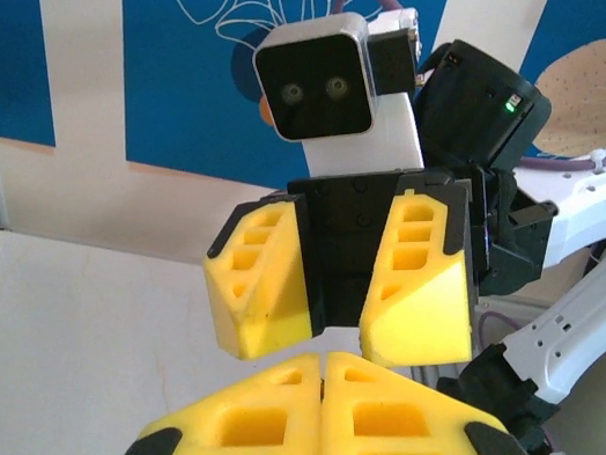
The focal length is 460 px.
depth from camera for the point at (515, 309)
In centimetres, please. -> The depth is 77.1 centimetres.
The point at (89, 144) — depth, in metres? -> Looks like 0.709 metres.
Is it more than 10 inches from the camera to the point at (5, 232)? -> yes
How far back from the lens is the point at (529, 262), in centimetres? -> Somewhere near 27.8 centimetres.
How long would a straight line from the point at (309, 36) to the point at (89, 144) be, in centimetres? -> Close to 64.2 centimetres.
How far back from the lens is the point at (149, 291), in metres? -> About 0.671 metres.
